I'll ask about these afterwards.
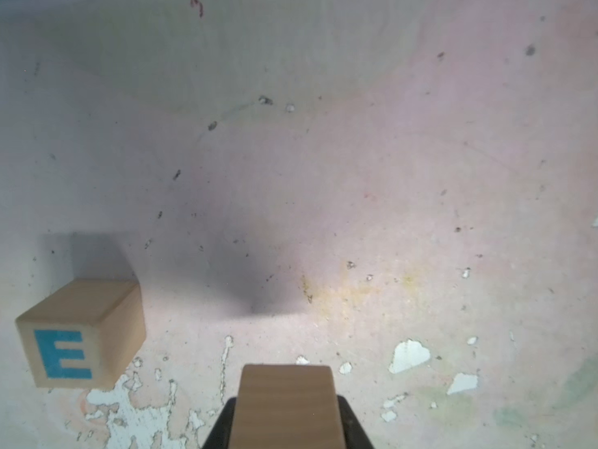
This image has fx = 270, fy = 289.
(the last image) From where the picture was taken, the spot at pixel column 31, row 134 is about 10 cm away.
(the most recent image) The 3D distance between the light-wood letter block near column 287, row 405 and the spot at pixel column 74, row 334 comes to 8 cm.
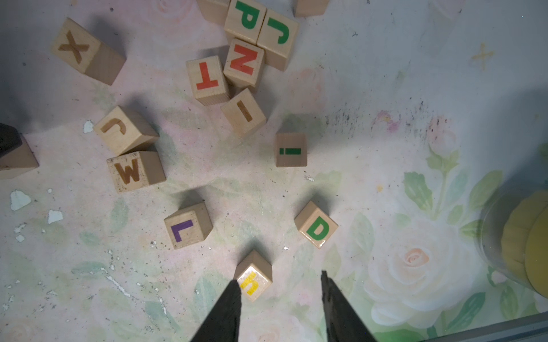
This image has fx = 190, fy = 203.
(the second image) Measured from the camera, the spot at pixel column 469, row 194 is 23 cm away.
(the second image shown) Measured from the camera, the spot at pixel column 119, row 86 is 19 cm away.
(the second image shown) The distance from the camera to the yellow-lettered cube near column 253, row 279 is 19 cm.
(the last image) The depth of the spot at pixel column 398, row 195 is 22 cm.
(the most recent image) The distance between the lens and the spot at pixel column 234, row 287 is 9 cm.
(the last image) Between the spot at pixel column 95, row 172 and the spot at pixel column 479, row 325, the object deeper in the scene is the spot at pixel column 479, row 325.
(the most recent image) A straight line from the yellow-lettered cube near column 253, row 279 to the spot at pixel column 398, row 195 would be 18 cm long.
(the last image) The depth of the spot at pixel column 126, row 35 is 19 cm.
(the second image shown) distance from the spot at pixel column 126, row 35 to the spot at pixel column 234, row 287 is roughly 24 cm
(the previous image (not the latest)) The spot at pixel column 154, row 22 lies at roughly 9 cm from the camera.
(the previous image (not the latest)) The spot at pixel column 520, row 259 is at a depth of 12 cm.
